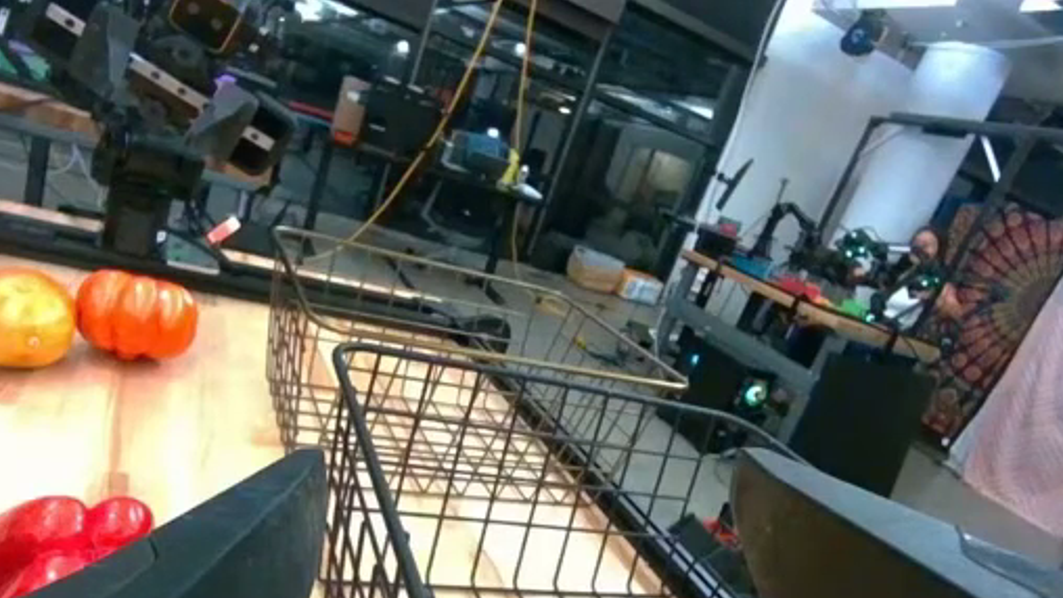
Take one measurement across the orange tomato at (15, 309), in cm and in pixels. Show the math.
True size ~ 6.6 cm
Opposite edges: (15, 268), (15, 366)
Size in pixels = 366 - 268 = 98 px
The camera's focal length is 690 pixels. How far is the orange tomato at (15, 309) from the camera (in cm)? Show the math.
Distance from the camera = focal length * true size / size in pixels = 690 * 6.6 / 98 = 46.5 cm
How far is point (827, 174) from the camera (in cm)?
535.7
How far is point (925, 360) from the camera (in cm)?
319.9
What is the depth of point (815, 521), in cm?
8.5
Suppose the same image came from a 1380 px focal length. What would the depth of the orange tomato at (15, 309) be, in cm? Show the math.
Distance from the camera = focal length * true size / size in pixels = 1380 * 6.6 / 98 = 92.9 cm
